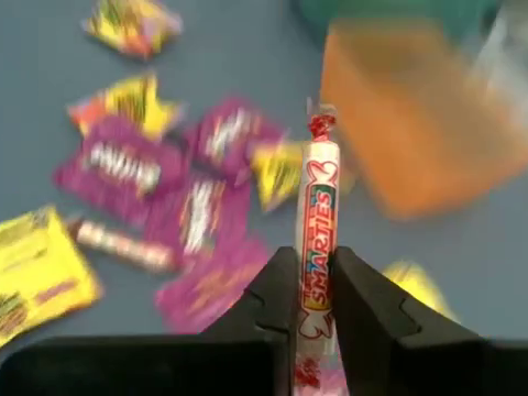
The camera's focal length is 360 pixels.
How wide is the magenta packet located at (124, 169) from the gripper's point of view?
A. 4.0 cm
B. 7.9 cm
B.
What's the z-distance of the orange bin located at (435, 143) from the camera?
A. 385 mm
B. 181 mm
A.
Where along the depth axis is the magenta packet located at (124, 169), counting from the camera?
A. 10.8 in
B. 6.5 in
A.
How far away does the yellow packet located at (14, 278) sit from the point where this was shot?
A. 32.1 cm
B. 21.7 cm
B.
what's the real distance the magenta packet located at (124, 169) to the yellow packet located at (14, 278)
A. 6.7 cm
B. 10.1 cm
B.
